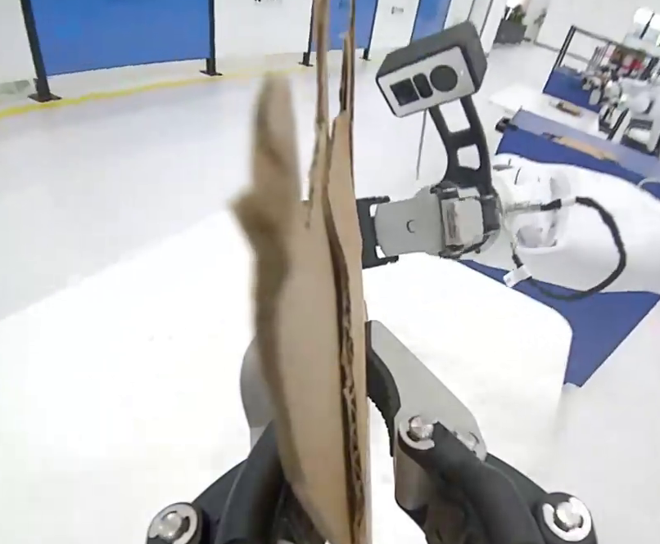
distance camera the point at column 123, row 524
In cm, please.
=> About 30.7 cm.
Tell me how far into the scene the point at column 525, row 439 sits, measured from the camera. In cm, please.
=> About 41.7 cm.
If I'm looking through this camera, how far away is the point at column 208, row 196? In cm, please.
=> About 214.4 cm.
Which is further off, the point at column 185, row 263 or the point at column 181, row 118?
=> The point at column 181, row 118.
